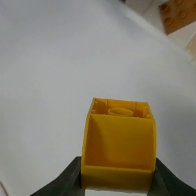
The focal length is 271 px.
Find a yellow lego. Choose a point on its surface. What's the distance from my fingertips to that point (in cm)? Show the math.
Where the fingertips would meet: at (116, 163), depth ~ 14.9 cm
Yellow lego: at (120, 142), depth ~ 11.8 cm
Ahead = object depth - fingertip depth = 11.8 - 14.9 = -3.1 cm
Right of the fingertips ~ 0.2 cm
Down from the fingertips ~ -1.4 cm
Total distance = sqrt(ahead**2 + right**2 + down**2) = sqrt((-3.1)**2 + 0.2**2 + (-1.4)**2) = 3.4 cm
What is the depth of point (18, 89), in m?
0.440
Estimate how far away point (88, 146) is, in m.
0.118
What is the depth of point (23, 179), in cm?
42.2
